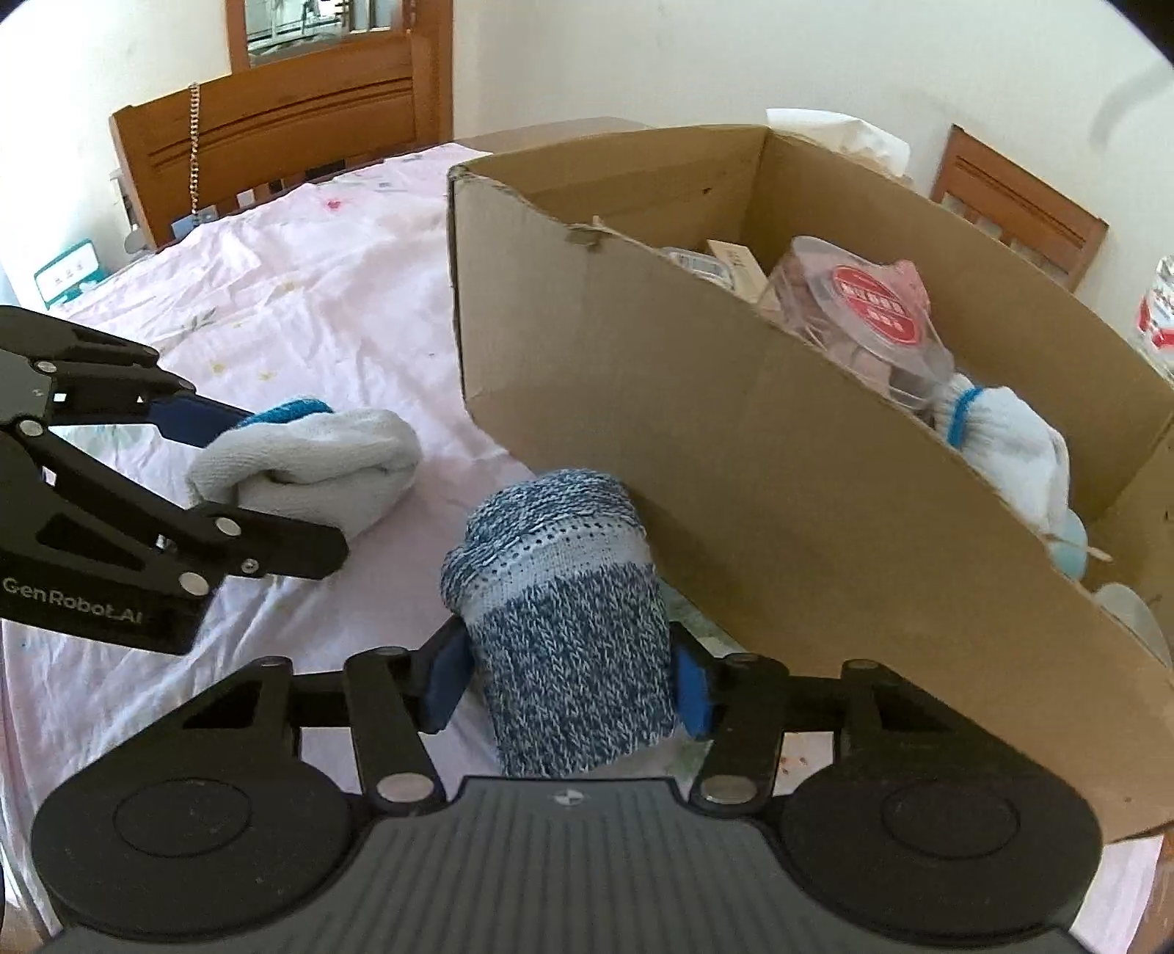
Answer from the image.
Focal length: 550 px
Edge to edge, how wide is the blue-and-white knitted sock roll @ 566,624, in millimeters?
About 49 millimeters
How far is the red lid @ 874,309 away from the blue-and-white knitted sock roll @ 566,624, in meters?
About 0.158 meters
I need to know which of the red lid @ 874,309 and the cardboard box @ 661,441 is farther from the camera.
The red lid
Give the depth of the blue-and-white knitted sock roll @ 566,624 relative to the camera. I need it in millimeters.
About 125 millimeters
